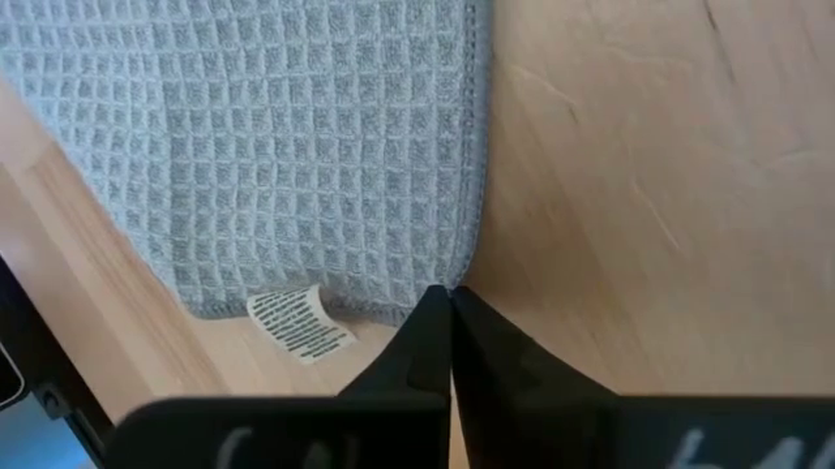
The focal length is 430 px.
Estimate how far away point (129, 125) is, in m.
0.120
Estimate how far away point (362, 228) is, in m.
0.107
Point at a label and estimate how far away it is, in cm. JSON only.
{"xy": [300, 323], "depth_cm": 11.3}
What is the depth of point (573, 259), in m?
0.097
